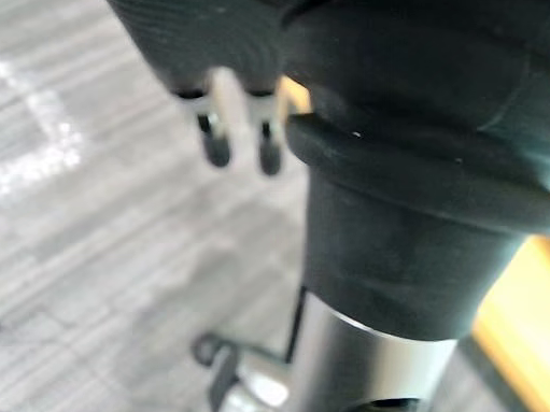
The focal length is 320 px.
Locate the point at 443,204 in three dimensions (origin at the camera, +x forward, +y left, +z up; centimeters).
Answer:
(6.7, -3.5, 0.0)

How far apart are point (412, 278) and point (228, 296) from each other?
20.61 inches

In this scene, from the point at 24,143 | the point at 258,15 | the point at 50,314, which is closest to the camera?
the point at 258,15

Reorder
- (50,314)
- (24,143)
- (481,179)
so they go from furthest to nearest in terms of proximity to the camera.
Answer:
1. (24,143)
2. (50,314)
3. (481,179)

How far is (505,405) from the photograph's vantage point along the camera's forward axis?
1.976 ft

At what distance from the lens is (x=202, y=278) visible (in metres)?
0.571

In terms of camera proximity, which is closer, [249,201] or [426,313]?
[426,313]

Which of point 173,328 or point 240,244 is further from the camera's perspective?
point 240,244

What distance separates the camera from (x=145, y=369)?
50.9 centimetres

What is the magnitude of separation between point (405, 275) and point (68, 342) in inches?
23.11

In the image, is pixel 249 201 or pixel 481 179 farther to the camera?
pixel 249 201

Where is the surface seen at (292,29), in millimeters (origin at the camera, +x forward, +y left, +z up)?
(76, -4, 38)

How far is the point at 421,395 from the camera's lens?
10.4 cm

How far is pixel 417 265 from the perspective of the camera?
7.6 centimetres

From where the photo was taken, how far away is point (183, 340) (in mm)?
532

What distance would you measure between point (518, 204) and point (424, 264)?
0.022 m

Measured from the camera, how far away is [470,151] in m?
0.065

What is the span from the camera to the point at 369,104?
0.070m

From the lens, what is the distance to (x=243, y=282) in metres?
0.581

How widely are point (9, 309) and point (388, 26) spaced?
645 millimetres

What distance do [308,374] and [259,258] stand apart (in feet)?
1.599

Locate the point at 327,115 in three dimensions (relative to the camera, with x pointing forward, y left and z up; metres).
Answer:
(0.078, -0.012, 0.021)

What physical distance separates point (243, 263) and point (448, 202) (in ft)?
1.783
